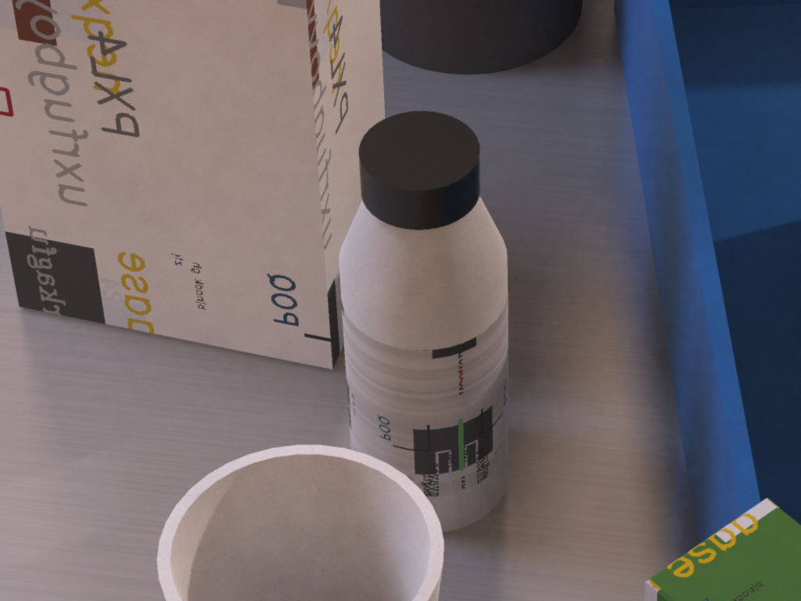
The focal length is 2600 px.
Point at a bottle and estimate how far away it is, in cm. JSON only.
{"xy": [428, 316], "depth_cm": 65.0}
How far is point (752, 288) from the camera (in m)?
0.768
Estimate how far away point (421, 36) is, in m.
0.842
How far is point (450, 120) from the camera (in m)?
0.648
